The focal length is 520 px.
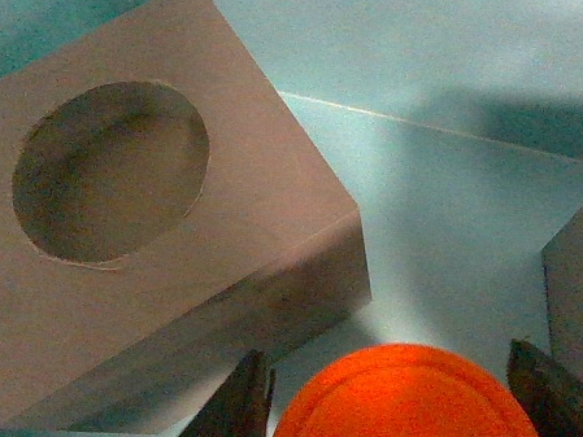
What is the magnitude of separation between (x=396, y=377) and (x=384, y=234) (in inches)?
4.77

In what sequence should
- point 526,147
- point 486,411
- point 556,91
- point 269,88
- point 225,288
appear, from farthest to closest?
point 526,147 > point 556,91 > point 269,88 > point 225,288 > point 486,411

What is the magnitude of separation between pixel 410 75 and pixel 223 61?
86 mm

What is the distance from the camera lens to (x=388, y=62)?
0.20 meters

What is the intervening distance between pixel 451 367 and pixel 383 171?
13.8cm

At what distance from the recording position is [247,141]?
0.424 feet

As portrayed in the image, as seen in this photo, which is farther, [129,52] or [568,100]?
[568,100]

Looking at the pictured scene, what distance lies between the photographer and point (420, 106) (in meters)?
0.21

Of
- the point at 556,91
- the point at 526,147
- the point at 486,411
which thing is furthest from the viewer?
the point at 526,147

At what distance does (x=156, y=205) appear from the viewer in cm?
13.2

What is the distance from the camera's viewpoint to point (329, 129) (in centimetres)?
22.6

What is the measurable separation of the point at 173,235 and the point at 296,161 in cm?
3.4

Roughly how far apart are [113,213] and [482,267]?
0.13 m

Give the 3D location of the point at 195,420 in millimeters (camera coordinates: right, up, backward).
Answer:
(-14, -30, -77)

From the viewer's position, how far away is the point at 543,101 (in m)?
0.18

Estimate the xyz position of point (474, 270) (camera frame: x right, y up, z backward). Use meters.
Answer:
(0.070, -0.020, -0.192)

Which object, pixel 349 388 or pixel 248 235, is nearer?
pixel 349 388

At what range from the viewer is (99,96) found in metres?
0.15

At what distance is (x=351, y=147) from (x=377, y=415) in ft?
0.50

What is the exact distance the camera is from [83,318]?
0.382ft

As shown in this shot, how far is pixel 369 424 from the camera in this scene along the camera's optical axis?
8.3 cm

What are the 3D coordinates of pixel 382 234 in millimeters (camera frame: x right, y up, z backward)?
(36, -6, -204)

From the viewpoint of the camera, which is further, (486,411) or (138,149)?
(138,149)
